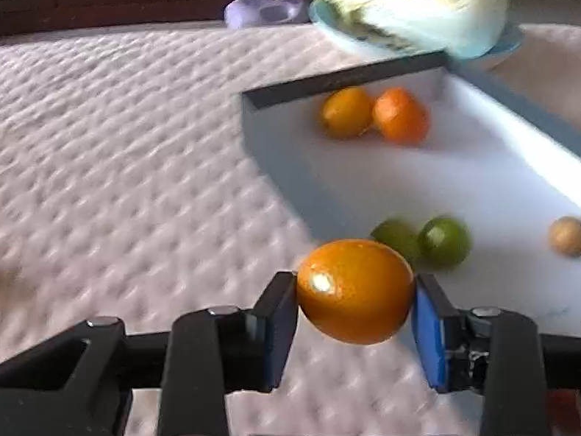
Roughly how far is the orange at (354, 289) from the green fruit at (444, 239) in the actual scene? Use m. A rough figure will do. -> 0.14
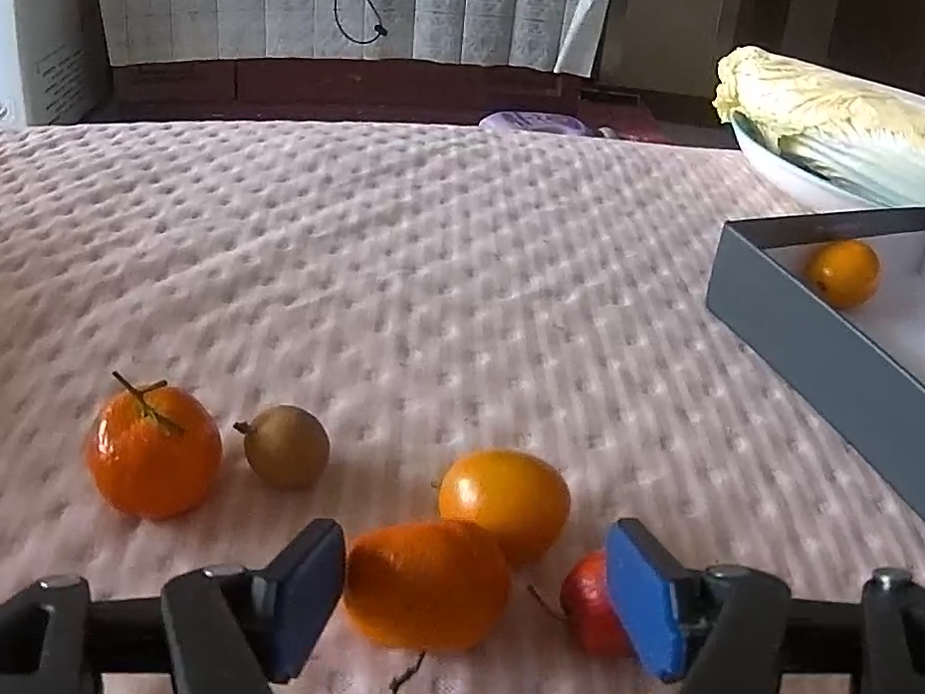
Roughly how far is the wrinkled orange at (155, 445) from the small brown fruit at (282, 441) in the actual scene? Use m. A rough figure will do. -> 0.04
